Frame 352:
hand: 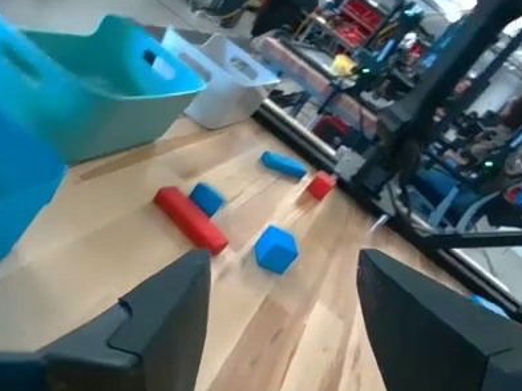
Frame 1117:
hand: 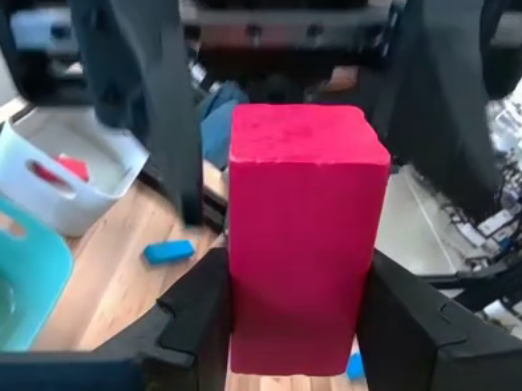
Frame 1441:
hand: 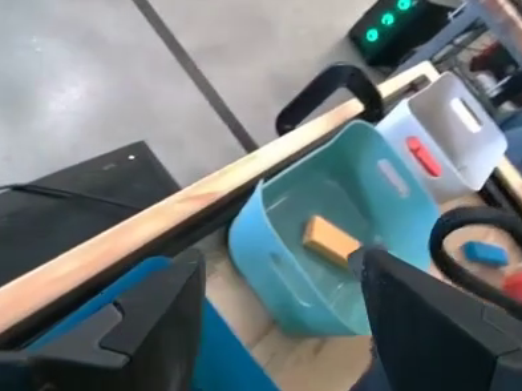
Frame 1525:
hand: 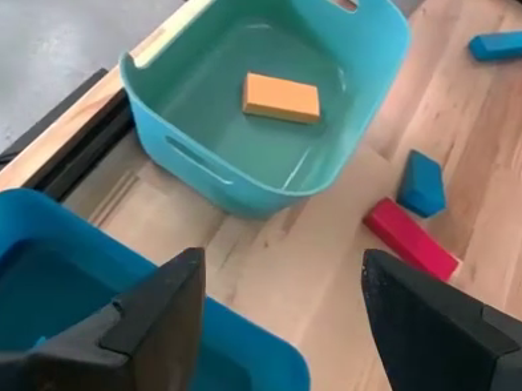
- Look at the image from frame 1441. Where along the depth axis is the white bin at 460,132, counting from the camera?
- That's 64.3 centimetres.
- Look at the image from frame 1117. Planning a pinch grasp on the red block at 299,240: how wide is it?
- About 2.9 centimetres across.
